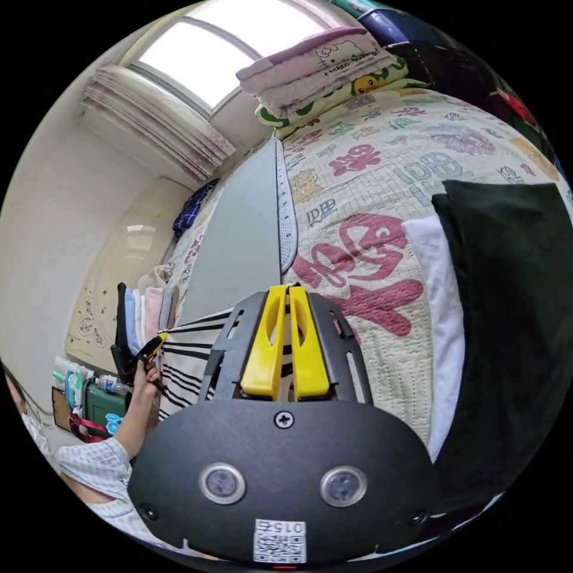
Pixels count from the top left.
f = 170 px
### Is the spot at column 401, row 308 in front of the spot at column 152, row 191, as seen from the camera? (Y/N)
Y

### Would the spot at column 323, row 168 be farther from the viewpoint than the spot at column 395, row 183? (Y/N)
Y

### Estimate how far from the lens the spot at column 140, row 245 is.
The spot at column 140, row 245 lies at roughly 120 cm from the camera.

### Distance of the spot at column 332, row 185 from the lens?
The estimated depth of the spot at column 332, row 185 from the camera is 36 cm.

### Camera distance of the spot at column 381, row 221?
The distance from the camera to the spot at column 381, row 221 comes out to 24 cm.

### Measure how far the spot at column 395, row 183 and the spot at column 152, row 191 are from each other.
The spot at column 395, row 183 and the spot at column 152, row 191 are 225 cm apart.

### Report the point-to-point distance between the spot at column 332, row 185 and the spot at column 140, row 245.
As the crow flies, the spot at column 332, row 185 to the spot at column 140, row 245 is 170 cm.

